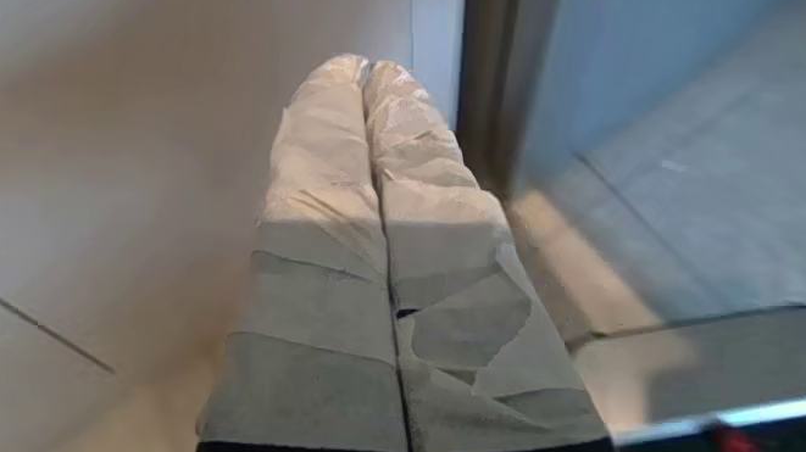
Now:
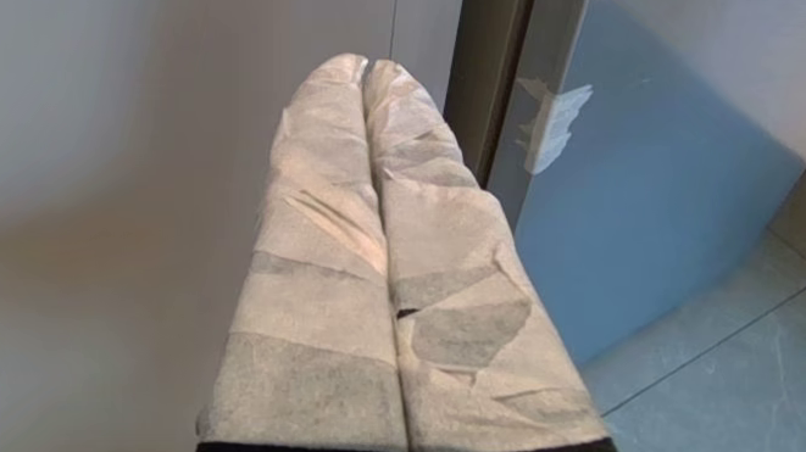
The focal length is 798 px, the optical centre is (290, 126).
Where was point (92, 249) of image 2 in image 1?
[120, 76]
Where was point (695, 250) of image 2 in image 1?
out of view
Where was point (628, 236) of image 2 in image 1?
out of view
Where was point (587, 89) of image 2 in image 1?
out of view
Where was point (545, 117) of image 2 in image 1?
out of view
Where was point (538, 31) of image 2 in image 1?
out of view
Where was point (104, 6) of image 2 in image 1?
out of view
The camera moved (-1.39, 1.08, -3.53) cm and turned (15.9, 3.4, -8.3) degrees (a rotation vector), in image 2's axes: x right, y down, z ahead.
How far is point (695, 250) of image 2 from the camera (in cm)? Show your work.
Match in image 1: out of view, so can't triangulate
Depth ≈ 111.2 cm
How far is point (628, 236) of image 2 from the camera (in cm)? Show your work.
Match in image 1: out of view, so can't triangulate
Depth ≈ 93.3 cm
